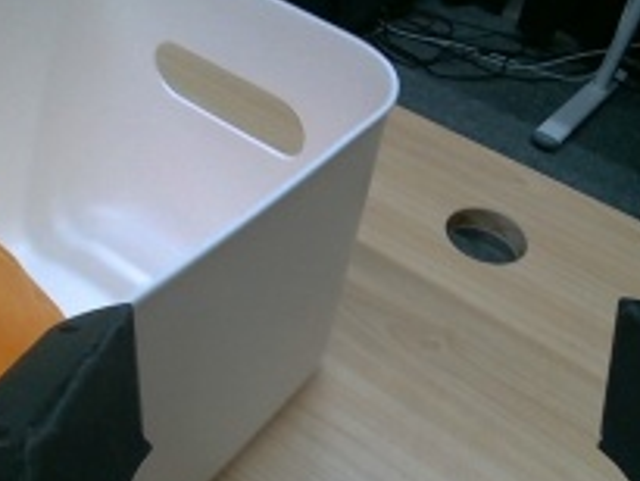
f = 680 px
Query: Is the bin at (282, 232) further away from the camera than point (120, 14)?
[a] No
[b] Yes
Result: a
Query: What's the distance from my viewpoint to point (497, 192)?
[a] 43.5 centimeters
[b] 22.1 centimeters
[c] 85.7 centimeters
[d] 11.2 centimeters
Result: a
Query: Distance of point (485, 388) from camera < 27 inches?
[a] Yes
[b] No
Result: a
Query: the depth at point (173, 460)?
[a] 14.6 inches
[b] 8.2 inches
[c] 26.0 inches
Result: b
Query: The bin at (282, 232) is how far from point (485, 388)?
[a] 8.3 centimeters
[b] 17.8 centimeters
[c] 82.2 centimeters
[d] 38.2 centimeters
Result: b
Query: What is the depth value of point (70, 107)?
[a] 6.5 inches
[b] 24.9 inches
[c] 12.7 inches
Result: c
